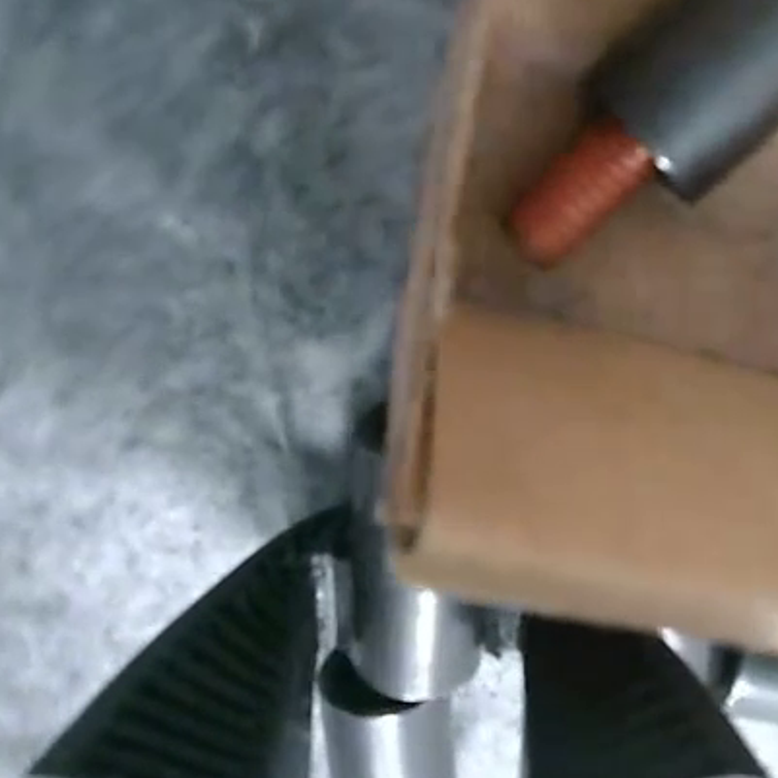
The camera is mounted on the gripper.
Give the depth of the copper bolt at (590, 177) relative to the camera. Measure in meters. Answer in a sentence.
From the viewpoint of this photo, the copper bolt at (590, 177) is 0.091 m away.
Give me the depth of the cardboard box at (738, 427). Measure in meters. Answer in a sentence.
Seen from the camera, the cardboard box at (738, 427) lies at a depth of 0.089 m.
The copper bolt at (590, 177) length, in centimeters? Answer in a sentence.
The real-world length of the copper bolt at (590, 177) comes to approximately 1.6 cm.
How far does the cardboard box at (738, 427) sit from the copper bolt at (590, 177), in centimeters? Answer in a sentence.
As the crow flies, the copper bolt at (590, 177) to the cardboard box at (738, 427) is 3.0 cm.
